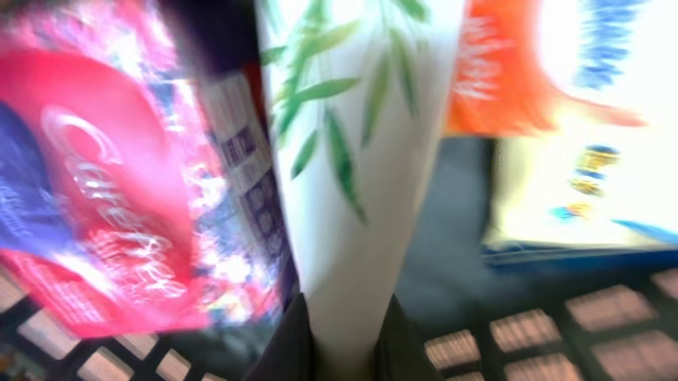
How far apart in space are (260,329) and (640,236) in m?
0.193

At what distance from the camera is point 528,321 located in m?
0.157

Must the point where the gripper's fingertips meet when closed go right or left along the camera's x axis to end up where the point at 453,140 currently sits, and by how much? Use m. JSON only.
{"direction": "right", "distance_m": 0.046}

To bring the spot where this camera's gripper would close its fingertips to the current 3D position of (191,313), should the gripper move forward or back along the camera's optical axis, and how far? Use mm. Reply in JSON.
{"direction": "forward", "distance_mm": 27}

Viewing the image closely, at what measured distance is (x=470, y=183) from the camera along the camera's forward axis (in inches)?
5.64

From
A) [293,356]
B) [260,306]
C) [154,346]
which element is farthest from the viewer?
[154,346]

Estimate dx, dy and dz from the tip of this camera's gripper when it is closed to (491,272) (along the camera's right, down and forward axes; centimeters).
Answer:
(7.3, 0.5, 6.8)

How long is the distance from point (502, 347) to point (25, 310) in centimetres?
22.1

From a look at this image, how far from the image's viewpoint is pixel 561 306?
0.153 metres

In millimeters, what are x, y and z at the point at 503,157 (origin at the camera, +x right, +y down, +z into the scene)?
(60, -13, 126)

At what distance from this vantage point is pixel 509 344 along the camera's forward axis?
157mm

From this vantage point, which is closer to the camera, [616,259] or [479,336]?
[616,259]

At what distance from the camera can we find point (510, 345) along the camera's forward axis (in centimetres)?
15.6

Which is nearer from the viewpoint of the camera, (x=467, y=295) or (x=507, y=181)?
(x=507, y=181)

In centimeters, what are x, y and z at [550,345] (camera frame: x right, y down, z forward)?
(9.0, 6.6, 14.7)

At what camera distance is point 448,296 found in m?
0.174

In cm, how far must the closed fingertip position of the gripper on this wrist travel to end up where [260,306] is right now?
3.4

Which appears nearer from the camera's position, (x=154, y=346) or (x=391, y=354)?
(x=391, y=354)

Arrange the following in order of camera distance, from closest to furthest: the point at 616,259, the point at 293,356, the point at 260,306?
the point at 293,356, the point at 260,306, the point at 616,259

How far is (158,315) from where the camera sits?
12.5 centimetres

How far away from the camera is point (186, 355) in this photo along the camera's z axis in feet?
0.716

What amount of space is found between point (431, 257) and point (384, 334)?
0.321 ft

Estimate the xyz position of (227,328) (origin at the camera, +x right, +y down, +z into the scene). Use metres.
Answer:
(-0.071, 0.087, 0.217)

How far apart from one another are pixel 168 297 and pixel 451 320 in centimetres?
13.5

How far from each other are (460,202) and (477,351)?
7.4 centimetres

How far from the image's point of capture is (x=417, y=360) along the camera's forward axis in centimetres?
6.1
